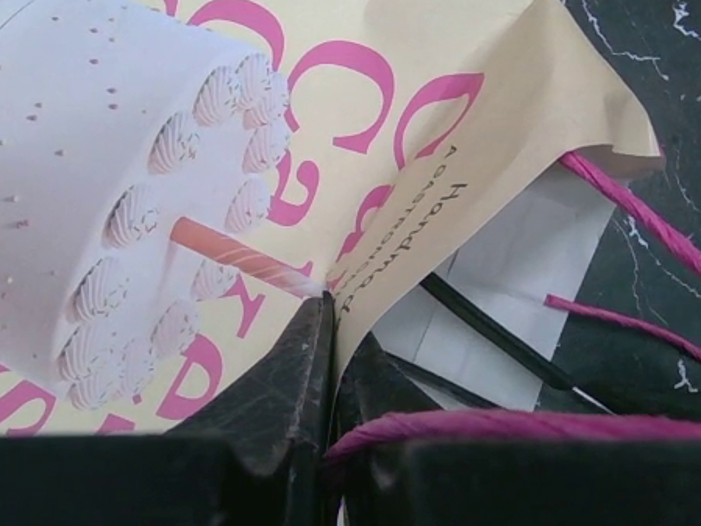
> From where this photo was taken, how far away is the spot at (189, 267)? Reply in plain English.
7.2 in or so.
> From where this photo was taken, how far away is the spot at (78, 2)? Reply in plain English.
6.5 in or so.
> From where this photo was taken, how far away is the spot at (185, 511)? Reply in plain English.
1.4 in or so.
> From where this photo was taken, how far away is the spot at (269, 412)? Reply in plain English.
3.4 in or so.
